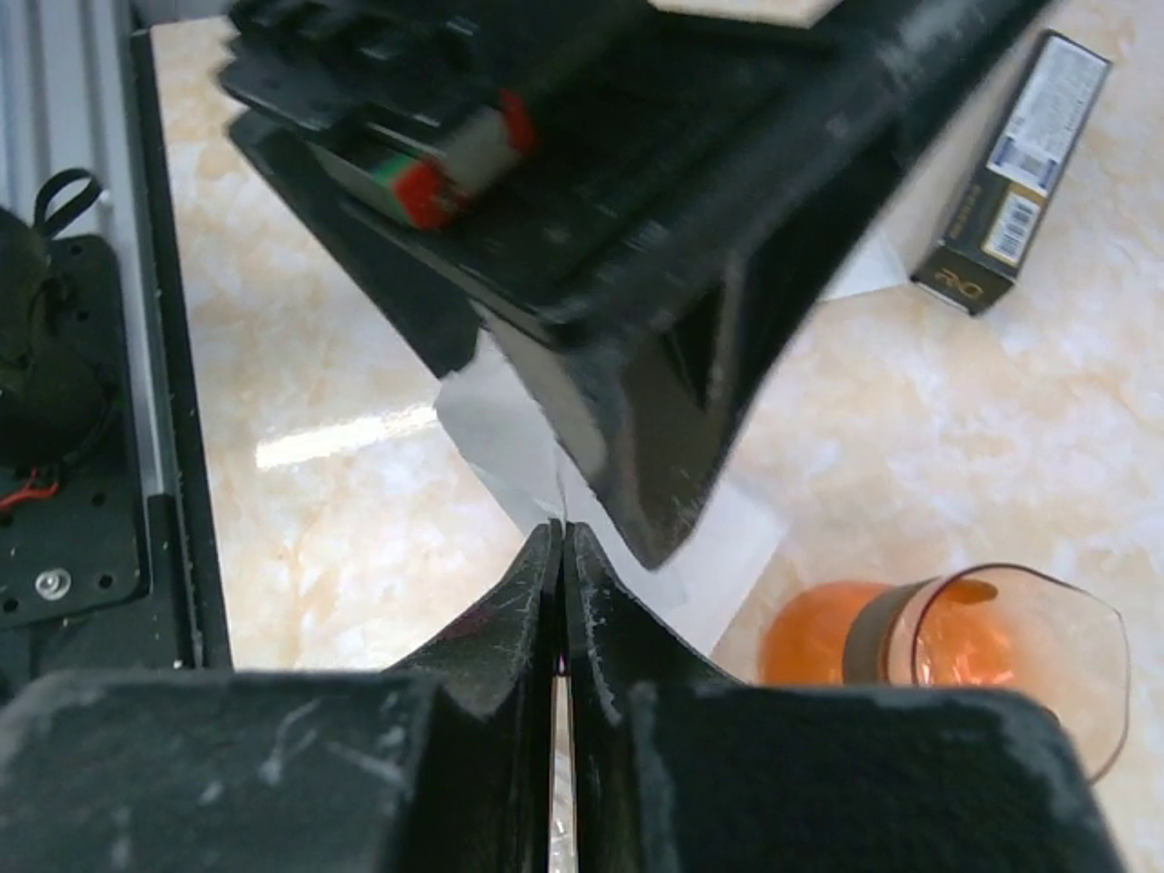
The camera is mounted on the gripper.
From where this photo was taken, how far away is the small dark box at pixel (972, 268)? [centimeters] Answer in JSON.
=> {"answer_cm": 38.0}
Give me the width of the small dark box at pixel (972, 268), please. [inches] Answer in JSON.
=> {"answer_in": 1.7}
